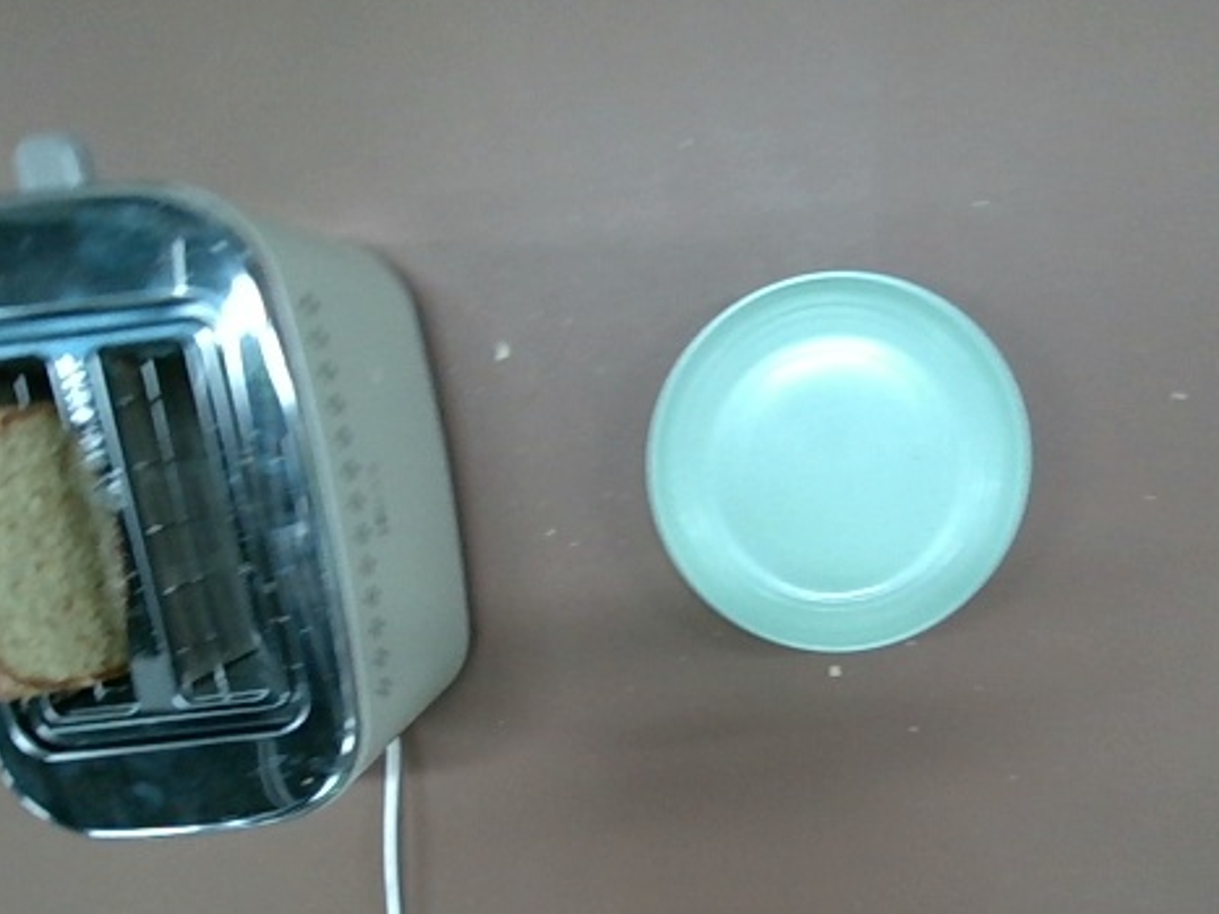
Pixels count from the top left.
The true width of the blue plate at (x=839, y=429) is 20.1 centimetres.
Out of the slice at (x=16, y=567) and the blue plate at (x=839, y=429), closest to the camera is the slice.
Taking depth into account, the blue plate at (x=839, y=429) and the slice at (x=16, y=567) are 37.2 centimetres apart.
